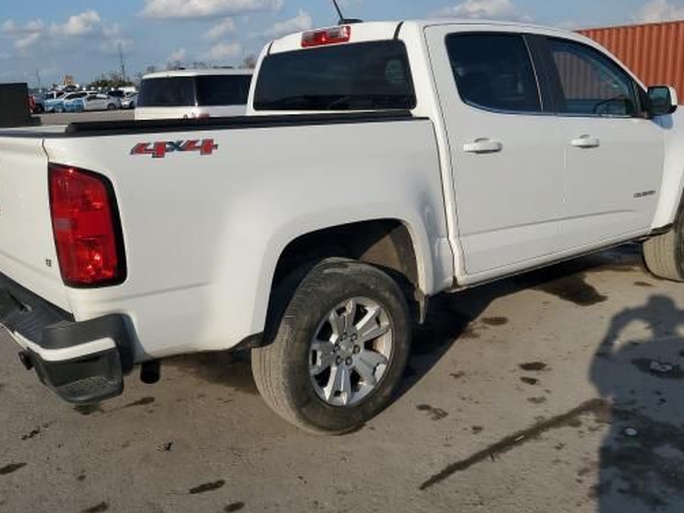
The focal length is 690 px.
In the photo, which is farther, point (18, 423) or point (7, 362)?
point (7, 362)

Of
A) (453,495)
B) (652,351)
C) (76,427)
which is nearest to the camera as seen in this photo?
(453,495)

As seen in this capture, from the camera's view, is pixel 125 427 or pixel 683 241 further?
pixel 683 241

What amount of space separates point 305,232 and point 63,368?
1.06 m

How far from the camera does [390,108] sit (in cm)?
366

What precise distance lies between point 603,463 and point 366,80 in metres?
2.25

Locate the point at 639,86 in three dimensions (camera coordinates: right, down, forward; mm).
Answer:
(2053, -1172, 4744)

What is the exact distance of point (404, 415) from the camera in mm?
3456

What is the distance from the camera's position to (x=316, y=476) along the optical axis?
296cm

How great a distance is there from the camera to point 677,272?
17.4 ft

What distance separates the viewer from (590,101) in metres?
4.63

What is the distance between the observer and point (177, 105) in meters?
11.1

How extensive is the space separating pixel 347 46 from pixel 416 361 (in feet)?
6.12

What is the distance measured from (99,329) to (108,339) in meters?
0.05

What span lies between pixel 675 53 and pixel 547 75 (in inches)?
828

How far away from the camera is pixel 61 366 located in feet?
8.12

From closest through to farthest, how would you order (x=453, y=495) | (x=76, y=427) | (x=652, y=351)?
1. (x=453, y=495)
2. (x=76, y=427)
3. (x=652, y=351)

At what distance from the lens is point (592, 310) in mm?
4848

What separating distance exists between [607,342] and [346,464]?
2063 mm

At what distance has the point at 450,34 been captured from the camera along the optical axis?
12.0 feet

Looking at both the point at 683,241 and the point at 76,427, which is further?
the point at 683,241

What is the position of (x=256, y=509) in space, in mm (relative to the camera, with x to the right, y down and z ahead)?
(-336, 991, 2750)

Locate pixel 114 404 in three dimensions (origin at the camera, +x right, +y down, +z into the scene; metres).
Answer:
(-1.20, 0.78, 3.67)
